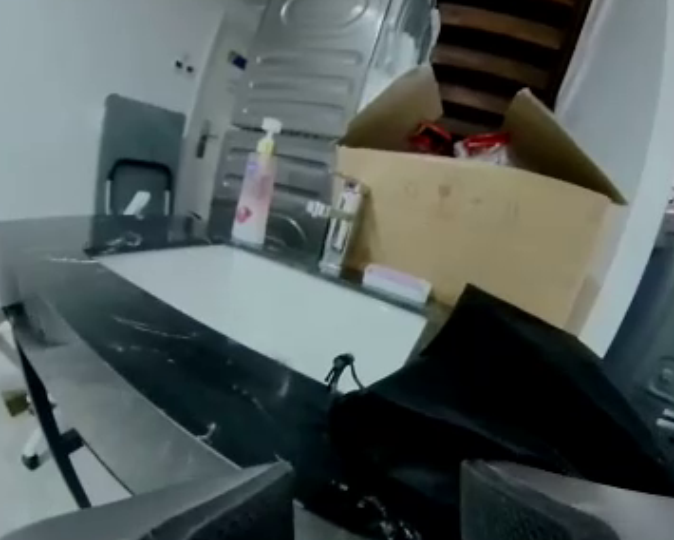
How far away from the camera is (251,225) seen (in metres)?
0.603

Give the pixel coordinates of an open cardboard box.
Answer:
(488, 229)

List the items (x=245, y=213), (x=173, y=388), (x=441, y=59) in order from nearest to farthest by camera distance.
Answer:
1. (x=173, y=388)
2. (x=245, y=213)
3. (x=441, y=59)

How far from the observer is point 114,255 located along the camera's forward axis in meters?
0.362

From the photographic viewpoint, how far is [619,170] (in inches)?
24.04

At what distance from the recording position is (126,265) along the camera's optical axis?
0.351 meters

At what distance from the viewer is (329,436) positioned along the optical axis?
13.9cm

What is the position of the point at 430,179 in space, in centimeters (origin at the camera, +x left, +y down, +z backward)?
(-16.2, -16.5, -49.8)

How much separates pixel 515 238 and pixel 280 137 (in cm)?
77.0

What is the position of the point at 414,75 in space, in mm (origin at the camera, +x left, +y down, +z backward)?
(-140, -386, -513)

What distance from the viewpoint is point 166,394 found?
0.462 feet

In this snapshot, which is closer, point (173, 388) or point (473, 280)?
point (173, 388)

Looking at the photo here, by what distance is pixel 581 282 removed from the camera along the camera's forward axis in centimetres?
40.3

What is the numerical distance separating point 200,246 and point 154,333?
0.368 meters

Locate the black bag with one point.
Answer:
[517,392]

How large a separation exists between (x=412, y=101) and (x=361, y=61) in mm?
296

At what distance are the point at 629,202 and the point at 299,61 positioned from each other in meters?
0.963

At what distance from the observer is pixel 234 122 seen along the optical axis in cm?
98.1

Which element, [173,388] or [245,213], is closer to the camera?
[173,388]
